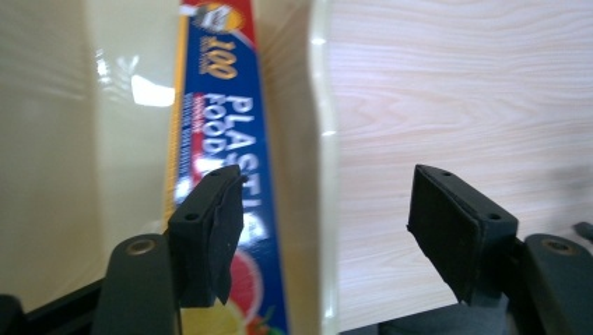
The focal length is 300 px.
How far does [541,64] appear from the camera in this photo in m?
0.39

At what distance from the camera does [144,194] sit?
0.880 feet

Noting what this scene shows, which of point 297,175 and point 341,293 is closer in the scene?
point 297,175

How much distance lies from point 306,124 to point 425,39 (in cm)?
25.5

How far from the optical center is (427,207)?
0.09 meters

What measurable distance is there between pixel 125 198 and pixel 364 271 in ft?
0.85

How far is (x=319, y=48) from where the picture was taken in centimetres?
15.6

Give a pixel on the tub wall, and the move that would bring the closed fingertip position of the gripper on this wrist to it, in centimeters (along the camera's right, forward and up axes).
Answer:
(318, 140), offset (0.1, 3.5, 2.1)

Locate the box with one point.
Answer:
[251,138]

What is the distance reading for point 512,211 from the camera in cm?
40.6

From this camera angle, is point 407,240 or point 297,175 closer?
point 297,175

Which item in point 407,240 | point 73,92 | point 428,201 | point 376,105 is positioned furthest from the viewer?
point 407,240

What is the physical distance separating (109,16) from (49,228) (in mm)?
174

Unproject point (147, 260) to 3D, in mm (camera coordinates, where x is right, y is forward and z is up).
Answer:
(-30, 61, -19)

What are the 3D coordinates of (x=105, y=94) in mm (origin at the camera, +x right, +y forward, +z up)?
(-159, 251, 61)

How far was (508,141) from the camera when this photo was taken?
389 millimetres

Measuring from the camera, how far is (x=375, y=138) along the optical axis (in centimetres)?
33.1

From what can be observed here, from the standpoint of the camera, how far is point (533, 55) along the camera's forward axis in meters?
0.38

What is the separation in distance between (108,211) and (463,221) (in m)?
0.27
